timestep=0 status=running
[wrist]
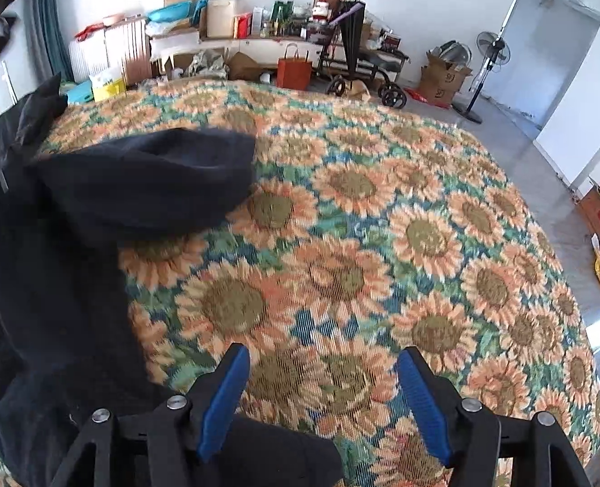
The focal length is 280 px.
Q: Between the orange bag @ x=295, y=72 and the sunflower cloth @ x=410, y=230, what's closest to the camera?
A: The sunflower cloth.
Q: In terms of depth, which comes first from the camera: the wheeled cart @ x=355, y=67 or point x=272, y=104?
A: Point x=272, y=104.
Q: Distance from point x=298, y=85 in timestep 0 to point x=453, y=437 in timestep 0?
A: 216.7 centimeters.
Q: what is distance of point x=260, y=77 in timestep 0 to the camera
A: 185.8 centimeters.
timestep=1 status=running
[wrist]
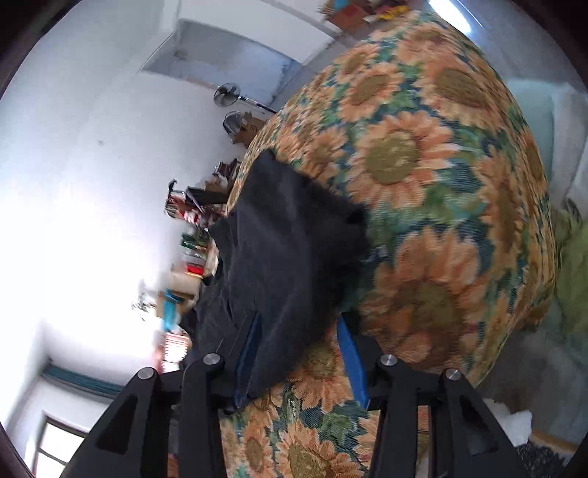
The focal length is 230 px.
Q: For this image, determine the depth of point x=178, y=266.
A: 229.6 centimeters.
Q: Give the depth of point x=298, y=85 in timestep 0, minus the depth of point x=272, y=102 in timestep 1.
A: -118.5 centimeters.
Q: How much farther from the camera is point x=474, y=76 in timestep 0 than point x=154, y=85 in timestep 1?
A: 33.4 centimeters.
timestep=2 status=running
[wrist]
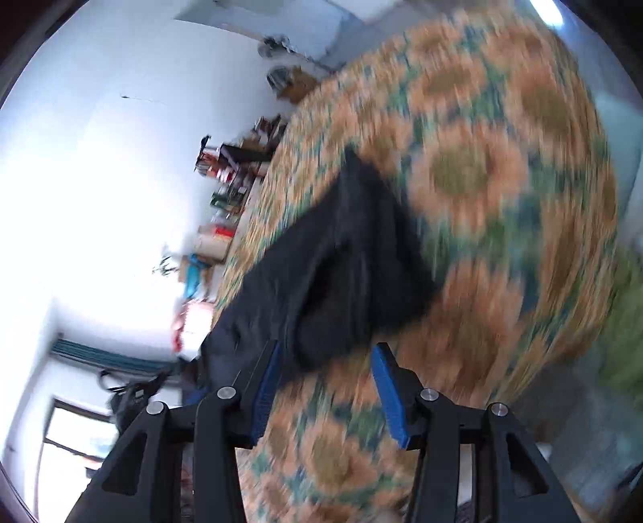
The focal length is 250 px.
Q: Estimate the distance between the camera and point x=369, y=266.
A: 13.9 centimeters.
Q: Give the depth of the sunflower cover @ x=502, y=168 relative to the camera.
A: 9.7 centimeters.
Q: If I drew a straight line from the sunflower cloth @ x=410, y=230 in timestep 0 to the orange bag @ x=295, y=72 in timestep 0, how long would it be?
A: 195.9 centimeters.
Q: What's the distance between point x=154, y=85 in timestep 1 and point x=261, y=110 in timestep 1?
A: 167.0 centimeters.
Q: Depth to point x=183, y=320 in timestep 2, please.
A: 237.0 centimeters.
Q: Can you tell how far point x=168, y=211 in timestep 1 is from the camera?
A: 199.0 centimeters.
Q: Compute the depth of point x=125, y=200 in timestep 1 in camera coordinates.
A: 199.9 centimeters.
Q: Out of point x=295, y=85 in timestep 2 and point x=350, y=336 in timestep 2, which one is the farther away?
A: Point x=295, y=85 in timestep 2.
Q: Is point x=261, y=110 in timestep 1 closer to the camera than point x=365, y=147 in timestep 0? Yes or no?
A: No.
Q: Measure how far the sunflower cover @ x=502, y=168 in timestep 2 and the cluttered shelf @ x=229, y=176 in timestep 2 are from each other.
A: 212.0 centimeters.
